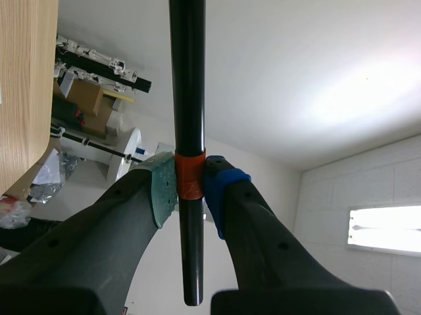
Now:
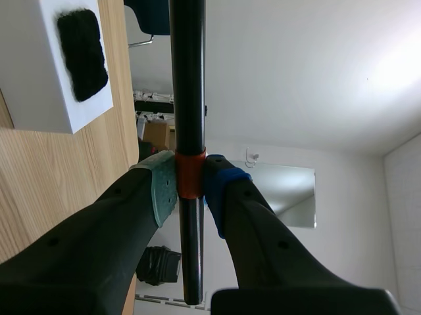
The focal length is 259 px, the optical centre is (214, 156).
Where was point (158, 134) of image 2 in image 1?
[87, 96]
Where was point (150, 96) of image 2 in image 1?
[87, 52]
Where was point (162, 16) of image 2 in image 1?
out of view
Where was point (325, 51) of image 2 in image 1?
[285, 66]
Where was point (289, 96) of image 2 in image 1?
[238, 97]
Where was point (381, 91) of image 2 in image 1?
[320, 117]
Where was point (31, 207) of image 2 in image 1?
out of view
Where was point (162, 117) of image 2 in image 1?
[96, 79]
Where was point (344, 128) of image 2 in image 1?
[279, 140]
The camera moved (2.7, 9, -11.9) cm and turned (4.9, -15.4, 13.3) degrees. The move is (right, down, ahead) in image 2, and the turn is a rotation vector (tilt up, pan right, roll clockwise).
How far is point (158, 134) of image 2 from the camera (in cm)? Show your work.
Match in image 1: (87, 96)
Lens distortion: small
With the camera's turn undone = (87, 96) rotated by (-4.9, 15.4, -13.3) degrees = (159, 143)
Shift in y = 143 - 134 = 9 px, too small to triangulate
Depth by eye ~ 236.9 cm
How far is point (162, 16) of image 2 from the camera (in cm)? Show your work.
Match in image 1: out of view, so can't triangulate
Depth by eye ~ 89.4 cm
